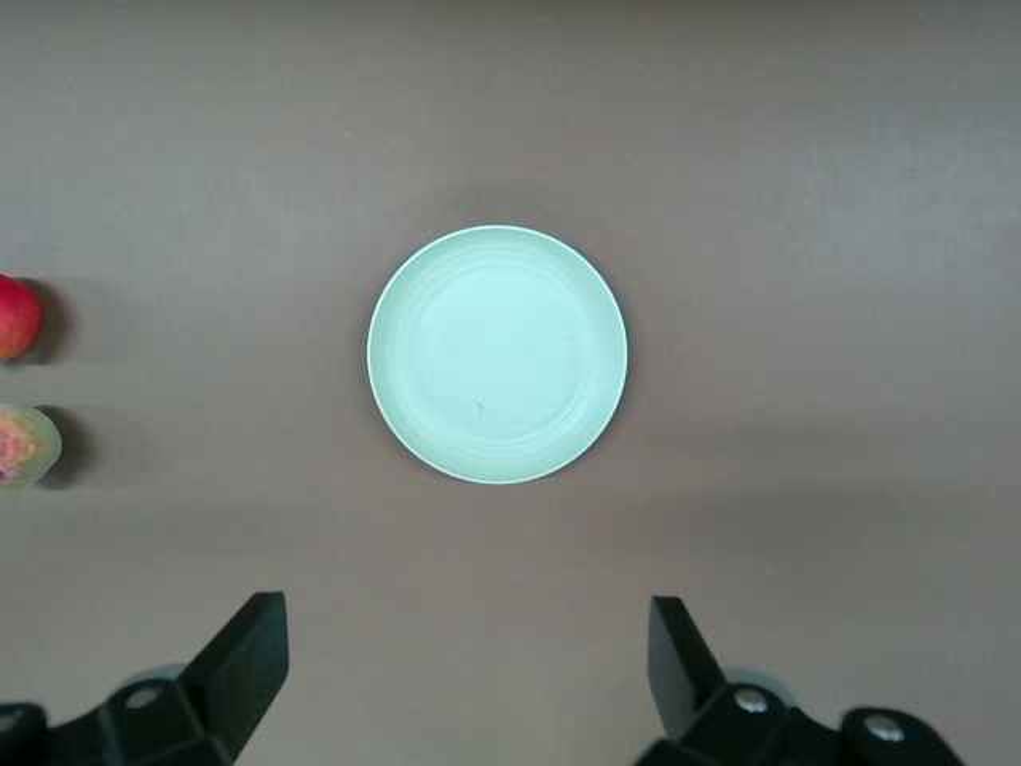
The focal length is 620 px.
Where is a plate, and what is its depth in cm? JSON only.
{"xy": [498, 342], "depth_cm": 54.9}
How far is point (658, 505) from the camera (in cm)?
56.9
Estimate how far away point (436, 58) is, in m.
0.524
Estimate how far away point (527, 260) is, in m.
0.538
